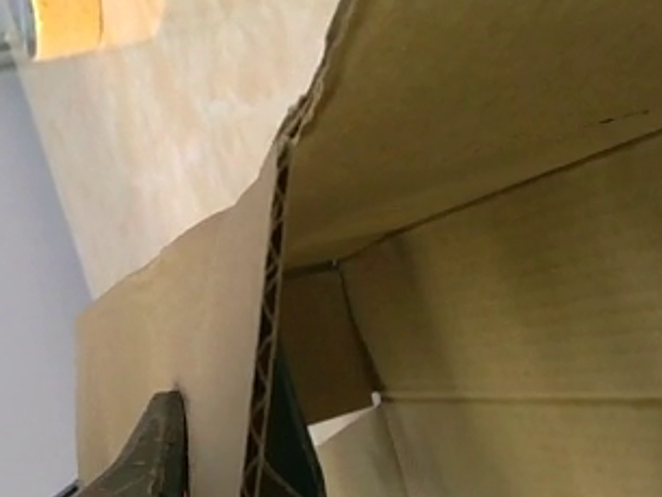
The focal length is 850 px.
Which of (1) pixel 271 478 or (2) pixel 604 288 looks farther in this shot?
(2) pixel 604 288

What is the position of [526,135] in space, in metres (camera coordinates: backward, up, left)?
(-0.153, 0.019, -0.033)

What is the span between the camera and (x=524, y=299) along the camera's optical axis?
0.654ft

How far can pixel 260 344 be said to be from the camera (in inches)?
3.60

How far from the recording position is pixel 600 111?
14.4 centimetres

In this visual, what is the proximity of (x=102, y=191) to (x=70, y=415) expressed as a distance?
299 millimetres

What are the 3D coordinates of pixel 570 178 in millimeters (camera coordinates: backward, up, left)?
(-177, 14, -47)

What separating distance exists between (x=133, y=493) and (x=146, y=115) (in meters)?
0.384

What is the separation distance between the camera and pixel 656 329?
167 millimetres

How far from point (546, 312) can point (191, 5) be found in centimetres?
22.1

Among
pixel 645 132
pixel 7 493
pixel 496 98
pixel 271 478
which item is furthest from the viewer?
pixel 7 493

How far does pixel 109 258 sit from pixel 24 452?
0.828 feet

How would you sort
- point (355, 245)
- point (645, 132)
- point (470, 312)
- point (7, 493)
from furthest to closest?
point (7, 493)
point (355, 245)
point (470, 312)
point (645, 132)

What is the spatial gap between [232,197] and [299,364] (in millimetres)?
122

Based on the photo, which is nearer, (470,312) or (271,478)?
(271,478)

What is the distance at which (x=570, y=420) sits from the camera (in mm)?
195

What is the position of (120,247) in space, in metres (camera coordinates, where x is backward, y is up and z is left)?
(-0.620, 0.001, 0.157)

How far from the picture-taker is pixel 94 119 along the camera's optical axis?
0.581m

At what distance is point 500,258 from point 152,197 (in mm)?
327

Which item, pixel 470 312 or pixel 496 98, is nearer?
pixel 496 98

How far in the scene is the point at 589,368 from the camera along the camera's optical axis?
185 mm

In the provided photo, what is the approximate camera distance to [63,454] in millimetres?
796

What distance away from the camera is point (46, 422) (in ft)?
2.622
